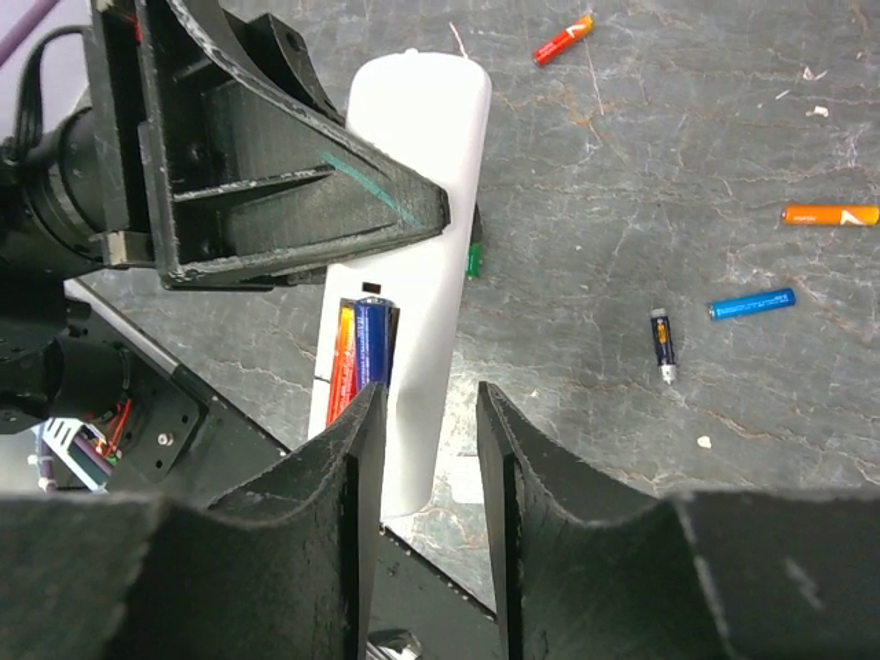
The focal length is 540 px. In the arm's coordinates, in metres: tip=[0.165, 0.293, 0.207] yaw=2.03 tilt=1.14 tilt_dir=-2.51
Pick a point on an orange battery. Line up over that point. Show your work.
Orange battery: pixel (862, 216)
Spot straight below the gripper: (447, 401)
Gap right in the image ≈ 0.178 m
Gap up in the image ≈ 0.105 m
Image right, in the arm's axes = (cos(yaw), sin(yaw)) = (cos(2.03), sin(2.03)) = (-0.443, 0.896)
Image up, in the arm's axes = (-sin(yaw), cos(yaw)) = (-0.896, -0.443)
Move = gap right × image right + gap up × image up = 0.178 × (-0.443, 0.896) + 0.105 × (-0.896, -0.443) = (-0.173, 0.113) m
New position = tip + move = (0.165, 0.293) + (-0.173, 0.113) = (-0.008, 0.406) m
Distance to move = √((-0.173)² + 0.113²) = 0.207 m
Already lined up (within 0.02 m)? 0.207 ≥ 0.02, so no
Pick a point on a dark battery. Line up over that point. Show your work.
Dark battery: pixel (664, 349)
Spot straight below the gripper: (447, 401)
Gap right in the image ≈ 0.073 m
Gap up in the image ≈ 0.041 m
Image right, in the arm's axes = (cos(yaw), sin(yaw)) = (cos(2.03), sin(2.03)) = (-0.443, 0.896)
Image up, in the arm's axes = (-sin(yaw), cos(yaw)) = (-0.896, -0.443)
Move = gap right × image right + gap up × image up = 0.073 × (-0.443, 0.896) + 0.041 × (-0.896, -0.443) = (-0.069, 0.047) m
New position = tip + move = (0.165, 0.293) + (-0.069, 0.047) = (0.096, 0.340) m
Distance to move = √((-0.069)² + 0.047²) = 0.083 m
Already lined up (within 0.02 m)? 0.083 ≥ 0.02, so no
